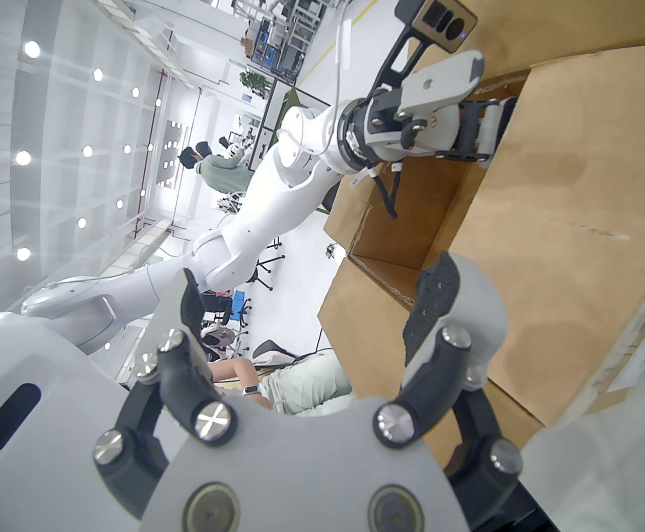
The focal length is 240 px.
the spot at (x=91, y=12) camera distance ... 319 centimeters
the spot at (x=54, y=212) vs the spot at (x=488, y=337) closest ... the spot at (x=488, y=337)
the spot at (x=257, y=37) camera range ... 465 centimeters
